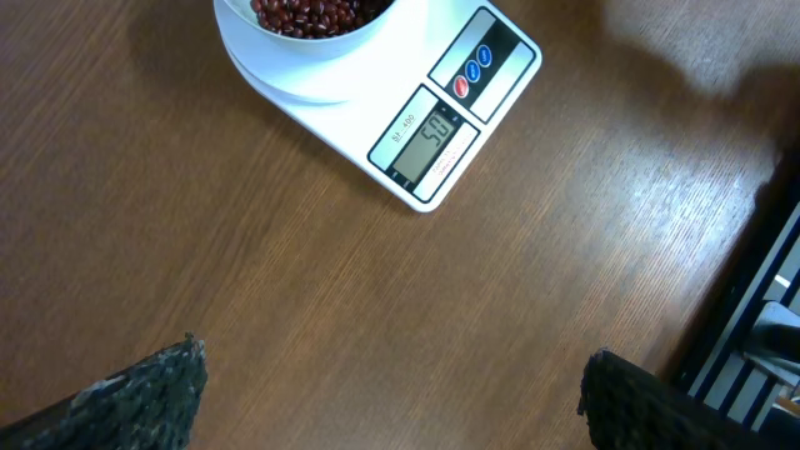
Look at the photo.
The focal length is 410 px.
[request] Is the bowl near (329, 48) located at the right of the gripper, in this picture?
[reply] no
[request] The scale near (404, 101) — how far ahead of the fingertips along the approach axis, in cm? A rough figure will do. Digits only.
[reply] 23
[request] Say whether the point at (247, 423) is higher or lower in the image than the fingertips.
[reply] lower
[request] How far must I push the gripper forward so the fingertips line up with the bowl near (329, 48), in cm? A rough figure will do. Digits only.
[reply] 19
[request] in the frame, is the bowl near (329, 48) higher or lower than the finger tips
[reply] higher
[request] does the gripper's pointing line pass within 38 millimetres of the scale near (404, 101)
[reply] yes
